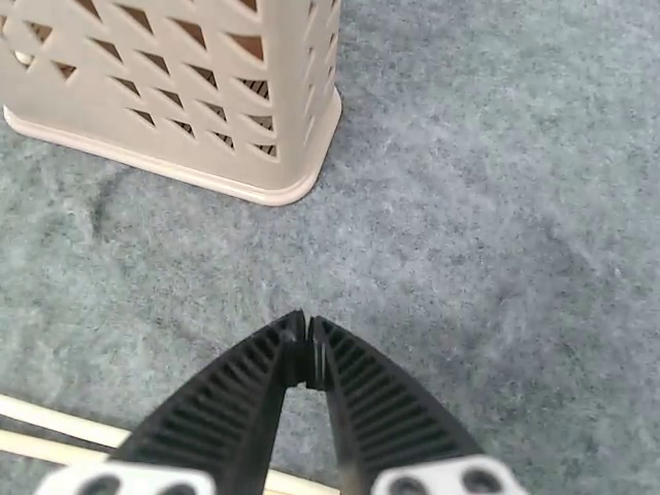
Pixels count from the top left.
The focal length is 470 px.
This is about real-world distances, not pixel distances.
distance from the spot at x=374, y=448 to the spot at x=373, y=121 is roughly 18.0 cm
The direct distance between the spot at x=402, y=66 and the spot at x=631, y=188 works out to 12.3 cm.
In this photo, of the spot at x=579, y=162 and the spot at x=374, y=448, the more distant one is the spot at x=579, y=162.
